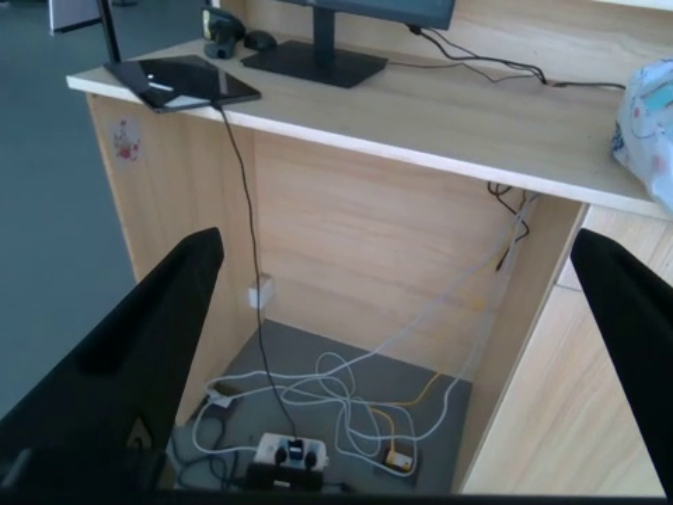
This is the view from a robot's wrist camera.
**Question:** Determine whether the surface at x=118, y=162 or the surface at x=38, y=243 is closer to the camera. Format: JSON
**Answer:** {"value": "surface at x=118, y=162"}

**Question:** Determine whether the surface at x=267, y=330 or the surface at x=658, y=174 is closer to the camera. Format: JSON
**Answer:** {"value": "surface at x=658, y=174"}

**Question:** Determine whether the surface at x=248, y=372 or the surface at x=309, y=129 is closer to the camera. Format: JSON
**Answer:** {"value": "surface at x=309, y=129"}

